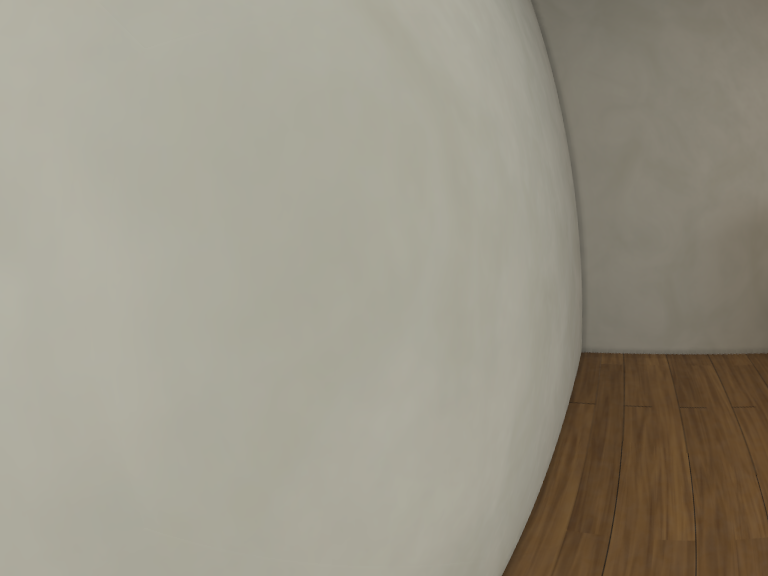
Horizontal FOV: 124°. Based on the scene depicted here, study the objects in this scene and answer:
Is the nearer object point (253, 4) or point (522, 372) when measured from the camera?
point (253, 4)

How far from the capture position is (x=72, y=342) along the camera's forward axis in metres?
0.103

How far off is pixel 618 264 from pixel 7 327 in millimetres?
2172

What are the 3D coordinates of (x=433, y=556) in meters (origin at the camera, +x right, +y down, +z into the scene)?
(0.062, 0.338, 0.354)

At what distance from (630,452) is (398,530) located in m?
1.212

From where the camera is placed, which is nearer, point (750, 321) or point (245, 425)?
point (245, 425)

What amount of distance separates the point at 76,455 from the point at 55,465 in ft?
0.038

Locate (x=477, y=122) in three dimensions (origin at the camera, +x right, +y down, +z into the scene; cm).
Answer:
(13.6, -24.0, 46.4)

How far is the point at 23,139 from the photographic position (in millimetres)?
79

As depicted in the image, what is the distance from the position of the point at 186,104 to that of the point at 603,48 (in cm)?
219.7

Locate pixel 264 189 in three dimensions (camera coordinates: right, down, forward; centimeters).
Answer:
(-6.7, -5.5, 18.5)

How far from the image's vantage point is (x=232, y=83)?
162mm

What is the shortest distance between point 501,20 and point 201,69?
901mm

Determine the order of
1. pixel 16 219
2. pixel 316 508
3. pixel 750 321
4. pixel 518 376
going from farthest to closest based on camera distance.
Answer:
pixel 750 321
pixel 518 376
pixel 316 508
pixel 16 219

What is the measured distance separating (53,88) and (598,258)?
214.4 centimetres

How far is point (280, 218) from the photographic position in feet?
0.638

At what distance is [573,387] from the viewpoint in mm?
1562

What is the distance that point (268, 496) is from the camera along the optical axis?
0.586ft

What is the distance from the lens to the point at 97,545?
93 mm

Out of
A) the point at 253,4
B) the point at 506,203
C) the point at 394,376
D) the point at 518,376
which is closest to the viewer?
the point at 253,4

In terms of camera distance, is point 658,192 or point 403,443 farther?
point 658,192

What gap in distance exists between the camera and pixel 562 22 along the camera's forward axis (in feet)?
4.792

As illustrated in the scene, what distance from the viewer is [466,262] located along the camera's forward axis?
40.7 cm
